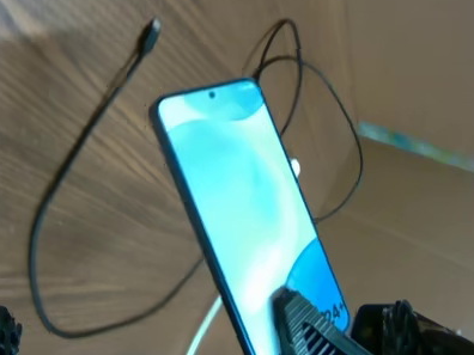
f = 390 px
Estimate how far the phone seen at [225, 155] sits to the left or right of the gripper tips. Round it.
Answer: right 0.01 metres
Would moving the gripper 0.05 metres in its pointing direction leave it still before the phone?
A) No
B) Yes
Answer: B
